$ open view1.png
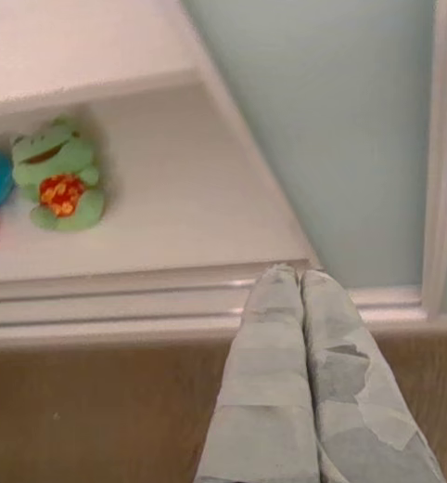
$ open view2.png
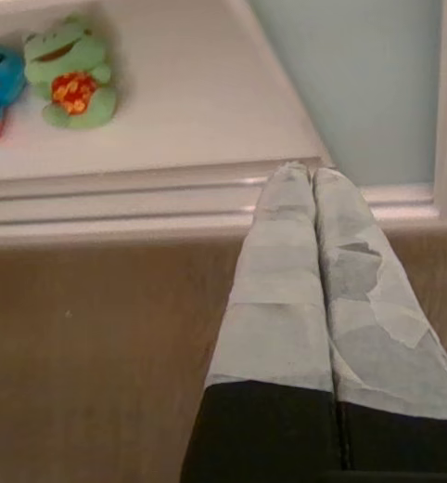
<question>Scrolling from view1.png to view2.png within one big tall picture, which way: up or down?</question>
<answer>down</answer>
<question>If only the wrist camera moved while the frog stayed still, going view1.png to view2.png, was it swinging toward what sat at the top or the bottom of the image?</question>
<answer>the bottom</answer>
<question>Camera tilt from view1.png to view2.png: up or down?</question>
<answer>down</answer>
